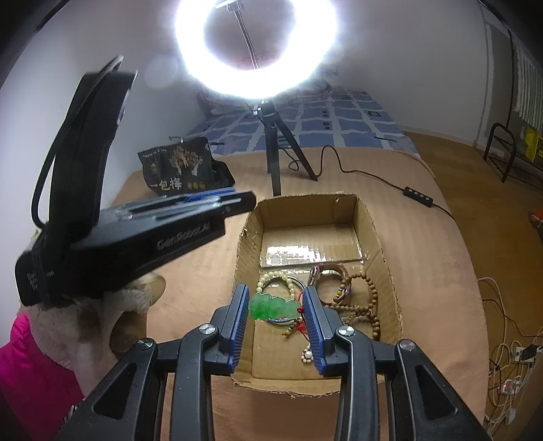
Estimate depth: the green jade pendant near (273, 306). Somewhere near 115 mm.
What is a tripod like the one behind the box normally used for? It is used to hold a camera, light or similar device steady.
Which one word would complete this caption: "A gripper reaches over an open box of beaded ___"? Jewelry
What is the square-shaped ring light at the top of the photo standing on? The light is round rather than square, and it stands on a black tripod.
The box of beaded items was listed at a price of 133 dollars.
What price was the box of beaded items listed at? 133 dollars
